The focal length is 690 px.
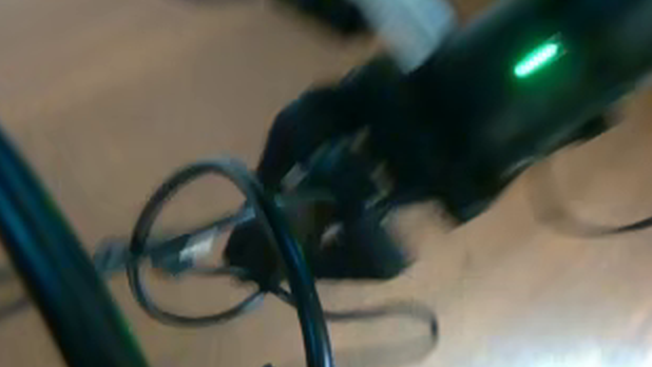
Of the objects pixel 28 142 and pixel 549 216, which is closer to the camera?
pixel 28 142

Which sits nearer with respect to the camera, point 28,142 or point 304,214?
point 304,214

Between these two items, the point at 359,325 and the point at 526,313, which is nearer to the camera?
the point at 359,325

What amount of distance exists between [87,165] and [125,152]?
0.03m

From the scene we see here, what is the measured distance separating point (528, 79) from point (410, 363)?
391mm

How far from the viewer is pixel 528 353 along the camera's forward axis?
23.94 inches

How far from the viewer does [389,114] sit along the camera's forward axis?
23.7cm

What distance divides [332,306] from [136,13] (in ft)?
1.08

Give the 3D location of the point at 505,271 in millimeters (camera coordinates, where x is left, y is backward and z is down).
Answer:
(-168, -640, 82)

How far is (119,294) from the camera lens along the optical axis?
20.71 inches

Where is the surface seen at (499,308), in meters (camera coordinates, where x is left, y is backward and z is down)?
(-0.156, -0.619, 0.113)

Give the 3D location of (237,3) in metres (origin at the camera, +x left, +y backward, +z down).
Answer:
(0.089, -0.687, -0.181)

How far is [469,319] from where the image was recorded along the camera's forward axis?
60.6 cm

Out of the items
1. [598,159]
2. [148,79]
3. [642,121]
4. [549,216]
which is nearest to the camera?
[148,79]

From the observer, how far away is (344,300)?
1.898 ft

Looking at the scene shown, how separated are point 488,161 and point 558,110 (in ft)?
0.10

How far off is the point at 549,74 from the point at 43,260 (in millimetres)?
197

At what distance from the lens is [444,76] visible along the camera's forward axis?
244 mm

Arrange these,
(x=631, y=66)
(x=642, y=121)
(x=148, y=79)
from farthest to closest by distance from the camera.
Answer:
(x=642, y=121), (x=148, y=79), (x=631, y=66)

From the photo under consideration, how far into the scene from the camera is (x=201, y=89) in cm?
63.0

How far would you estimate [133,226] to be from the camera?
55.3 centimetres

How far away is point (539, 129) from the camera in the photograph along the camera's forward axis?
235 mm

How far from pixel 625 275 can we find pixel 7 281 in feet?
1.84
